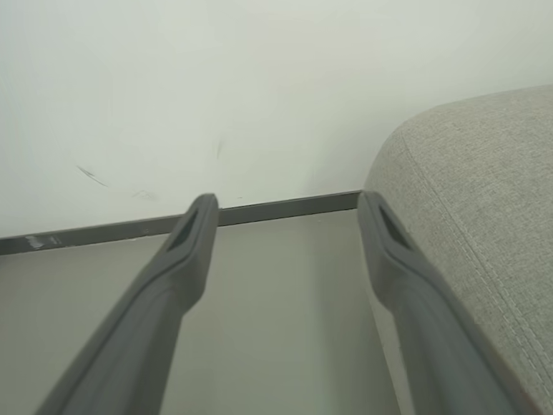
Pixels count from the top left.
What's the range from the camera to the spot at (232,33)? About 0.516 m.
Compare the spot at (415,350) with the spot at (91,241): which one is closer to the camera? The spot at (415,350), it seems.
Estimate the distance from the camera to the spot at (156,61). I'd say 0.538 m.
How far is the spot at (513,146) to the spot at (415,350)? The distance is about 0.252 m.
